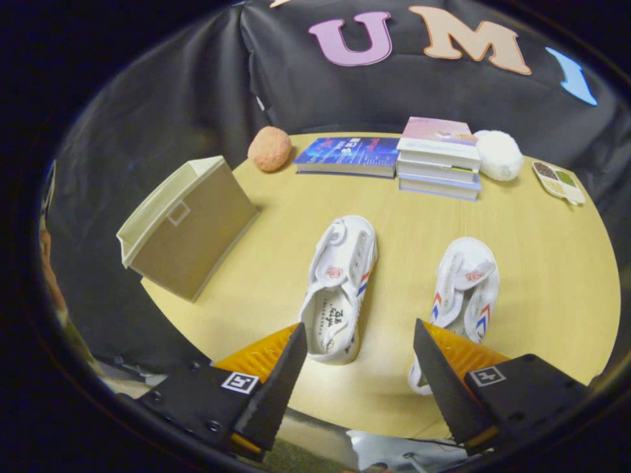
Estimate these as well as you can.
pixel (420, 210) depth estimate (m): 0.346
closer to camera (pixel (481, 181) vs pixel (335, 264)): pixel (335, 264)
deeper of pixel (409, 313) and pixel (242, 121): pixel (242, 121)
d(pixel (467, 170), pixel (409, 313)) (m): 0.303
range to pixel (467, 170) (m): 0.301
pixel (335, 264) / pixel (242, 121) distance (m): 0.855
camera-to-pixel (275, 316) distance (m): 0.294
